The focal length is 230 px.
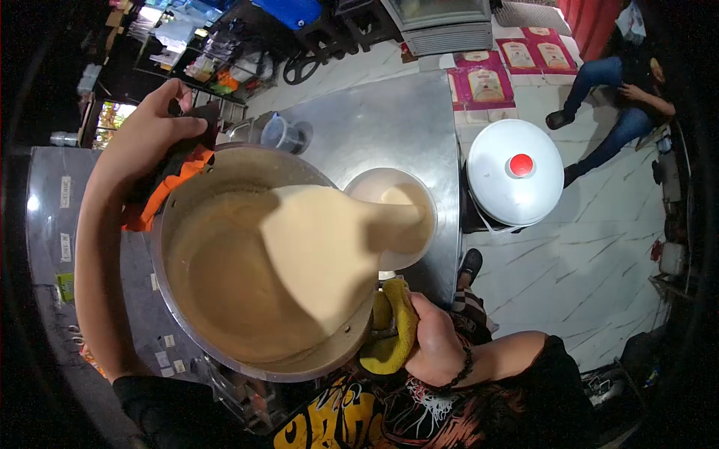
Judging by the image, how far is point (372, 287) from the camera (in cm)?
29.4

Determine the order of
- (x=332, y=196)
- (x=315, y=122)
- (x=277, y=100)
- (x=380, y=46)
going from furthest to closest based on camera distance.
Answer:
(x=277, y=100) → (x=380, y=46) → (x=315, y=122) → (x=332, y=196)

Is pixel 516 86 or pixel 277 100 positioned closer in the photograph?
pixel 516 86

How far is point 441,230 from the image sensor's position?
1.705ft

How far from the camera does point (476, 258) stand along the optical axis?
44.54 inches

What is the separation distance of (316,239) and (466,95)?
1.332 m

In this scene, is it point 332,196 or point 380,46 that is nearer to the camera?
point 332,196

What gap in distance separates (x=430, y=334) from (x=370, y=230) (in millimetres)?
160

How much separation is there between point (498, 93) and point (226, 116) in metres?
2.349

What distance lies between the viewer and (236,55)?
1.405 meters

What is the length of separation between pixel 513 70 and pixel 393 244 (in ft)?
4.791

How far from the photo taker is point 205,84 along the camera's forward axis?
4.801ft

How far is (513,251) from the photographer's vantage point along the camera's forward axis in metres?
1.014

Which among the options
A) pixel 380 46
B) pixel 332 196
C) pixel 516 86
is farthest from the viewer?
pixel 380 46

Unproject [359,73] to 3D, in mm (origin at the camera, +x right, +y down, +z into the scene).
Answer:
(29, -1072, 1496)

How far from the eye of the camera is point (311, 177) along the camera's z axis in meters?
0.327

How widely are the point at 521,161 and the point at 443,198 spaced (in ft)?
0.700

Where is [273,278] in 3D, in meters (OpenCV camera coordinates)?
(-0.140, 0.107, 0.364)

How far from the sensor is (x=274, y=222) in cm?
36.5

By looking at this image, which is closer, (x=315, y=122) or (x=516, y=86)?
(x=315, y=122)

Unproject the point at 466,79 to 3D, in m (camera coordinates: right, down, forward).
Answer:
(0.683, -0.839, 1.121)

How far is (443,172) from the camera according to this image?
0.518m

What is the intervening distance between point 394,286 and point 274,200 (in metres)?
0.228
